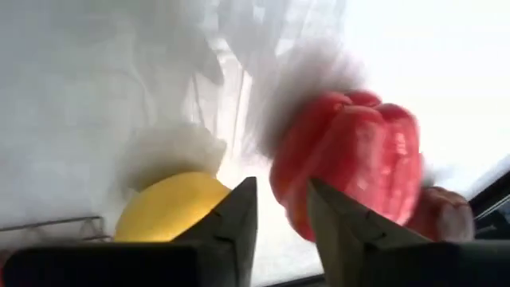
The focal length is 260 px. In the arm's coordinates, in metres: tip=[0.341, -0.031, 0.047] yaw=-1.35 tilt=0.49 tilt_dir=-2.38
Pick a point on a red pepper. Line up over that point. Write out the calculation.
Red pepper: at (350, 159)
Spot straight below the gripper: (248, 110)
Error right in the picture ≈ 0.038 m
Error up in the picture ≈ -0.001 m
Picture right, in the arm's axes = (cos(yaw), sin(yaw)) = (cos(-1.35), sin(-1.35)) = (0.219, -0.976)
Picture up, in the arm's axes = (-sin(yaw), cos(yaw)) = (0.976, 0.219)
Move = error right × picture right + error up × picture up = 0.038 × (0.219, -0.976) + (-0.001) × (0.976, 0.219) = (0.007, -0.037) m
New position = tip + move = (0.341, -0.031) + (0.007, -0.037) = (0.348, -0.068) m
Length of the move = √(0.007² + (-0.037)²) = 0.038 m
Lined up already (within 0.02 m)? 0.038 ≥ 0.02, so no
